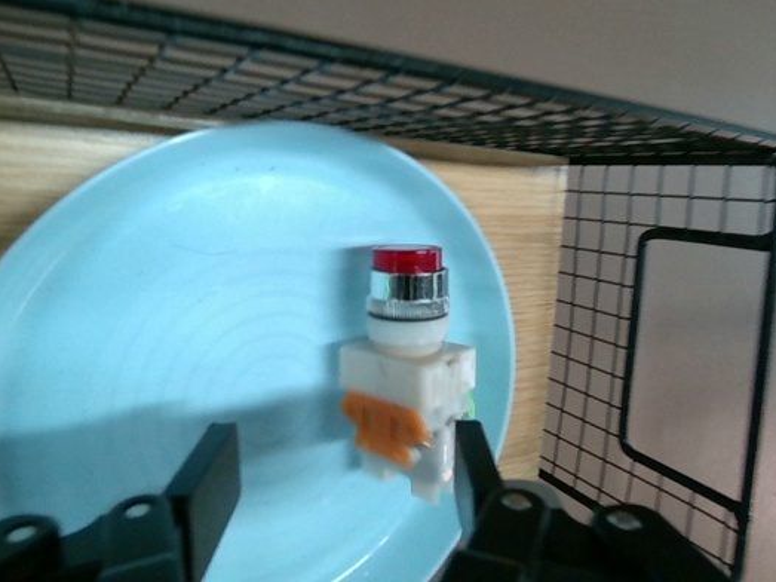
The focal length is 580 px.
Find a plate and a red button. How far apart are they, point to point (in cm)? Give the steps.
Plate: pixel (186, 293), depth ~ 17.9 cm
Red button: pixel (389, 259), depth ~ 20.0 cm
Gap across the image ~ 6.4 cm
Depth gap = 20.0 - 17.9 = 2.1 cm
Distance = sqrt(gap across the image**2 + depth gap**2) = sqrt(6.4**2 + 2.1**2) = 6.7 cm
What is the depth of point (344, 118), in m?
0.175
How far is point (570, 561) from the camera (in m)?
0.103
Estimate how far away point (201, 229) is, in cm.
17.7
